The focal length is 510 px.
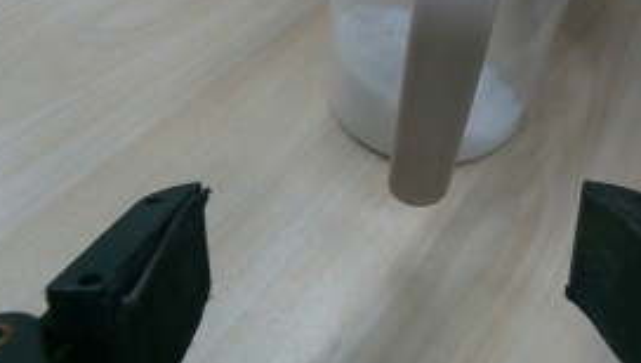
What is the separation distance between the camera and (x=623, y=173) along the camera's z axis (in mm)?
186

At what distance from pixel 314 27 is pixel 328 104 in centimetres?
5.4

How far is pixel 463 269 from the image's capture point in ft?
0.533

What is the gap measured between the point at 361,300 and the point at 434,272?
0.084 ft

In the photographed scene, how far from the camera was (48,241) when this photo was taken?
17.2 cm

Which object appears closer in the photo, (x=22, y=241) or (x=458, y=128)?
(x=458, y=128)

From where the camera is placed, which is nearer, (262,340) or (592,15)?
(262,340)

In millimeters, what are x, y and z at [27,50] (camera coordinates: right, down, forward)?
(-129, -58, 233)

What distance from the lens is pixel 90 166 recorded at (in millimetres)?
191

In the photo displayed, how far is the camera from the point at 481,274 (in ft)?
0.529

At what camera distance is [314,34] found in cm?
24.1

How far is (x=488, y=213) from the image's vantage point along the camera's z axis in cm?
17.6

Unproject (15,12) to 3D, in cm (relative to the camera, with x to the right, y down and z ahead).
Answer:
(-14.5, -8.1, 25.1)

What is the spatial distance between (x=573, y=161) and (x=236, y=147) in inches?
5.08

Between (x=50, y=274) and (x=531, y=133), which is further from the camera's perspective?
(x=531, y=133)

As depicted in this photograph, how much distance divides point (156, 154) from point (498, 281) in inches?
5.10

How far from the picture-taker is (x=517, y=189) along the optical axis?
18.2 cm

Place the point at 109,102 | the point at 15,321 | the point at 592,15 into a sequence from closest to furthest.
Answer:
the point at 15,321 → the point at 109,102 → the point at 592,15

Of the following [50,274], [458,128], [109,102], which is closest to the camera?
[458,128]

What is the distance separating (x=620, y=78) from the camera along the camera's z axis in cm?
22.1

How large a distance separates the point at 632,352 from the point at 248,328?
0.104m

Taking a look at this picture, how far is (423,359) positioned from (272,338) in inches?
1.72

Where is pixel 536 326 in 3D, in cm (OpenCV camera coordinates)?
(6.5, 4.4, 15.0)
